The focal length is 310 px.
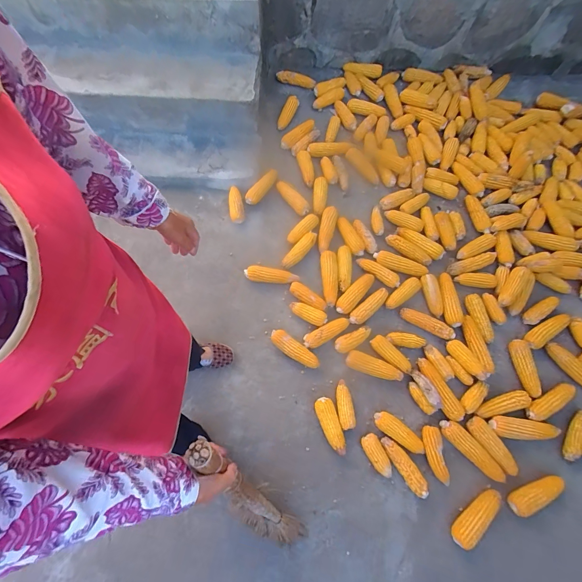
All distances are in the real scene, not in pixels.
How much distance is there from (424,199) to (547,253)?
556 mm

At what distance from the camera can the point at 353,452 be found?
104.2 centimetres

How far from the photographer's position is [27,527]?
0.813 feet

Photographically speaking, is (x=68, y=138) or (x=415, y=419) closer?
(x=68, y=138)

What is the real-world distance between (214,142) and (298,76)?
598 mm

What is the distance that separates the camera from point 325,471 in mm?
1016

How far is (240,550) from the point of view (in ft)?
3.063

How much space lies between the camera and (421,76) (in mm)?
1791

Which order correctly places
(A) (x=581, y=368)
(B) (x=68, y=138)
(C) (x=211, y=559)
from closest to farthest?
1. (B) (x=68, y=138)
2. (C) (x=211, y=559)
3. (A) (x=581, y=368)

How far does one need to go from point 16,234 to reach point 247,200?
1229mm

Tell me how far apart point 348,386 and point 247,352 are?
381 millimetres

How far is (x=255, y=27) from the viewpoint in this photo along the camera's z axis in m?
1.333

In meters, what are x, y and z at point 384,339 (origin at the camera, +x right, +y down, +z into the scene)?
(0.341, 0.179, 1.146)

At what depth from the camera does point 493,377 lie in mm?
1190

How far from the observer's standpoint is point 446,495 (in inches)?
39.64

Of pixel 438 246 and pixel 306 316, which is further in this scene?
pixel 438 246

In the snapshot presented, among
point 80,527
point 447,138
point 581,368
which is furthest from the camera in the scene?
point 447,138

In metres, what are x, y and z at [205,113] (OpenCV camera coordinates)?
(-0.385, -0.796, 1.410)

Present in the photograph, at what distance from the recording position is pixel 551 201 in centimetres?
145.6

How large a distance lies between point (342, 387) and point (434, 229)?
2.650 ft

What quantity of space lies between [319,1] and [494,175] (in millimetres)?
1172

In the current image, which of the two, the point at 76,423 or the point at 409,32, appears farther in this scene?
the point at 409,32

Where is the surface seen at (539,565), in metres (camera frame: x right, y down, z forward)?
(0.726, 0.802, 0.916)
